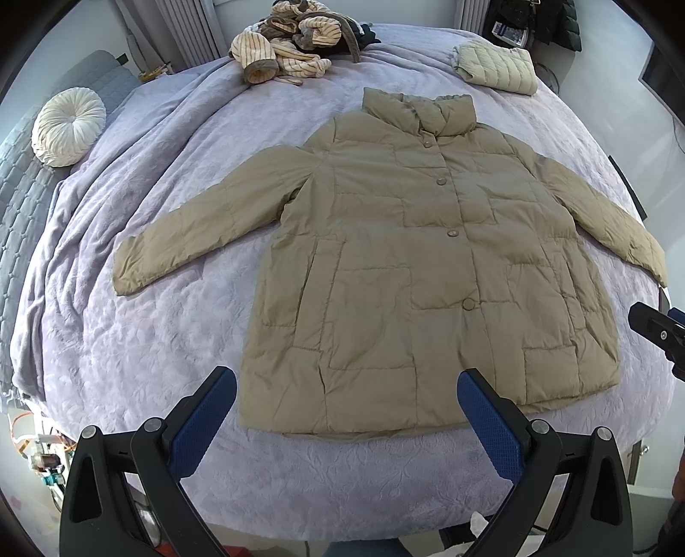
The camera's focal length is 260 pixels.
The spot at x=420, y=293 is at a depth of 13 inches.
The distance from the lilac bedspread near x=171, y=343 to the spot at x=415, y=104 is 24 inches.
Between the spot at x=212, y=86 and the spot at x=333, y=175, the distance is 23 inches.
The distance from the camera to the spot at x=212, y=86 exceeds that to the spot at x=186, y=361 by 7 inches.
